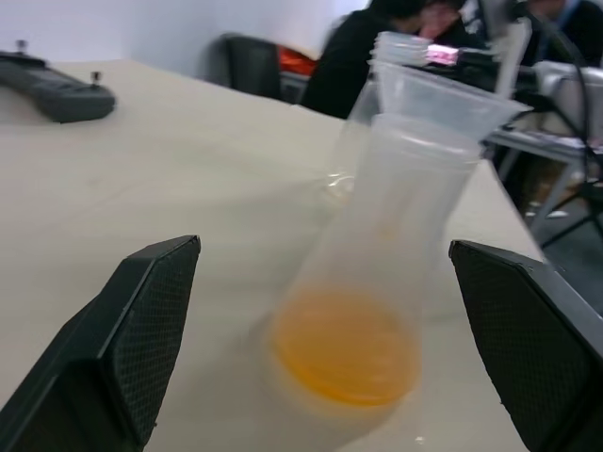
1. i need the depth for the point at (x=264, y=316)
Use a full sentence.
The camera sees the point at (x=264, y=316) at a depth of 22.4cm.
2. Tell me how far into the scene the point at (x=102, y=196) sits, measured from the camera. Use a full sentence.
The camera's distance to the point at (x=102, y=196) comes out to 31.5cm.
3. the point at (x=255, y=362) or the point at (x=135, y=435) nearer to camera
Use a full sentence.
Of the point at (x=135, y=435) and the point at (x=255, y=362), the one nearer the lens is the point at (x=135, y=435).
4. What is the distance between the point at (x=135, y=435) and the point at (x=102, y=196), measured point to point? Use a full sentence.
Between the point at (x=135, y=435) and the point at (x=102, y=196), the distance is 29.3cm.
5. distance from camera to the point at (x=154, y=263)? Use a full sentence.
The scene depth at the point at (x=154, y=263) is 7.4cm.
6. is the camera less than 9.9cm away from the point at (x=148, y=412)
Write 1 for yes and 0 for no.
1
